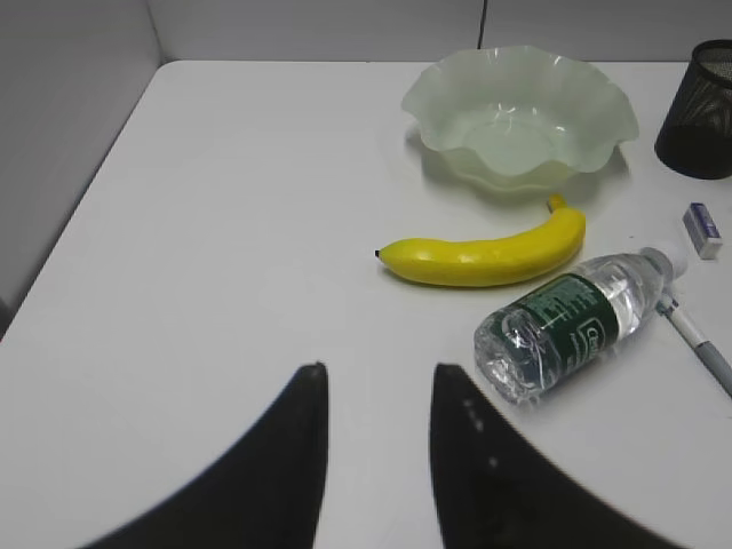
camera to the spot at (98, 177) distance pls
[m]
0.555 m from the camera.
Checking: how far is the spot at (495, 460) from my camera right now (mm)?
Depth: 81 mm.
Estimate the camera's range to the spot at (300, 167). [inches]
Somewhere near 22.1 in.
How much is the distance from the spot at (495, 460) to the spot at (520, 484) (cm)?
The distance is about 0.6 cm.
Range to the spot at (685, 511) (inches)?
It's about 13.2 in away.
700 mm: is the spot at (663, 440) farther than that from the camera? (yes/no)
no
